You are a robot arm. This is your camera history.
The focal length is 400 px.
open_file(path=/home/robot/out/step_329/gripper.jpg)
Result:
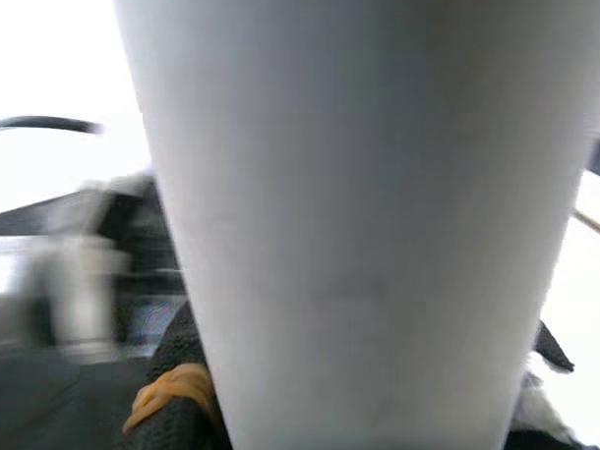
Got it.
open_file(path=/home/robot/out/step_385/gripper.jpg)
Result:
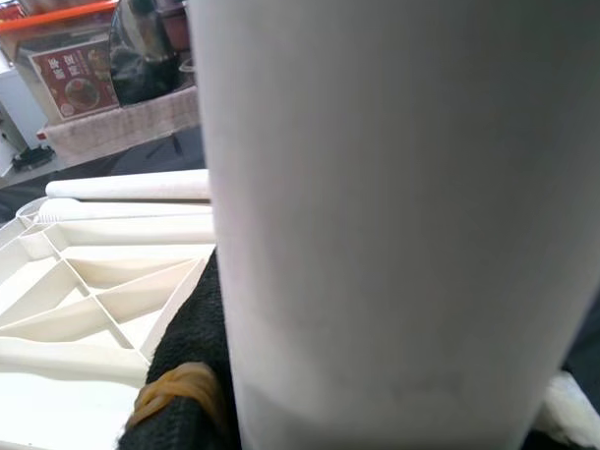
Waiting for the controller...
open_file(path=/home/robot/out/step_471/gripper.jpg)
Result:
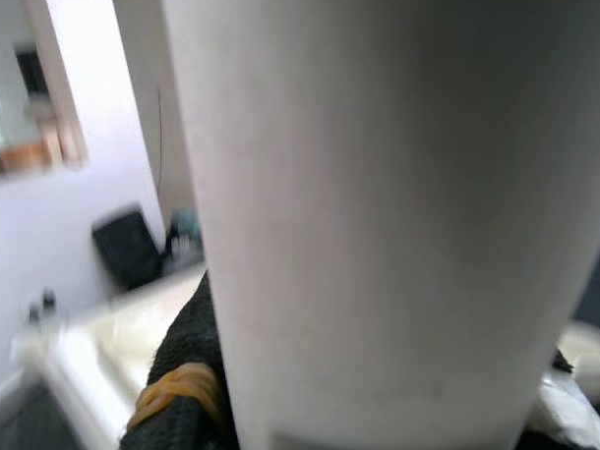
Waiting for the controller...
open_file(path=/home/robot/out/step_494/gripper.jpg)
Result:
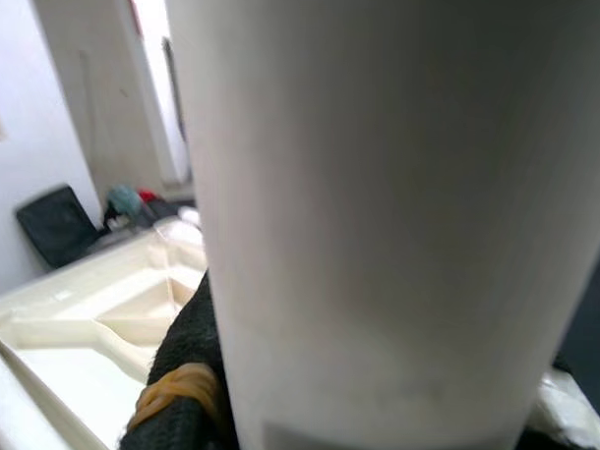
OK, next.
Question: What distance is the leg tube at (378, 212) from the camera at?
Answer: 46 mm

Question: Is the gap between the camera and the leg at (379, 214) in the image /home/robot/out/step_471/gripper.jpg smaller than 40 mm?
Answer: nope

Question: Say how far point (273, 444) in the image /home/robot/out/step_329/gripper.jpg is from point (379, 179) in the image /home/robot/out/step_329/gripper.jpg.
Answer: 48 mm

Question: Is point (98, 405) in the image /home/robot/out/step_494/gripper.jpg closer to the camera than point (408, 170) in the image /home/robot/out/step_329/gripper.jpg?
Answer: nope

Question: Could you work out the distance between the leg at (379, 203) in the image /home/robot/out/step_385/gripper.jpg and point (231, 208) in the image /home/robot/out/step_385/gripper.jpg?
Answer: 18 mm

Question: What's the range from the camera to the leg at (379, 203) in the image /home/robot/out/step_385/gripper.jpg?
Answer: 44 mm

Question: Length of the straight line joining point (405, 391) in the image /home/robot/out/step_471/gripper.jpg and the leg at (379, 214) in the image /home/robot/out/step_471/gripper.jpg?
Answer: 30 mm

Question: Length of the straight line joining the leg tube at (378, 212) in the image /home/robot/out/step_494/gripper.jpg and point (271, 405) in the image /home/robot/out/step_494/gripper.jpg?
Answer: 32 mm

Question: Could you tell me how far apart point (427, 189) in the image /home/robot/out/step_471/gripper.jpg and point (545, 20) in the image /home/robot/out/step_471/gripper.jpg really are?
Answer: 23 mm

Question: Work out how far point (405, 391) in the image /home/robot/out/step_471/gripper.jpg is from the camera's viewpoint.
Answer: 63 mm

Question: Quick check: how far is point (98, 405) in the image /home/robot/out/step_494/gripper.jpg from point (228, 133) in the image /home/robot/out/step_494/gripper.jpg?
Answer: 364 mm

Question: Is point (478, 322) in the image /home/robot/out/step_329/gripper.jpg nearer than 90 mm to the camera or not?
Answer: yep

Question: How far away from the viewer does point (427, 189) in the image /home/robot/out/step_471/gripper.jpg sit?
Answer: 52 mm

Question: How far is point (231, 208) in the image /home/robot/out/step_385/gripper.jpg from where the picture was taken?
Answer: 50 mm

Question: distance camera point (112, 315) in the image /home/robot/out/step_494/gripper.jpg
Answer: 490 mm

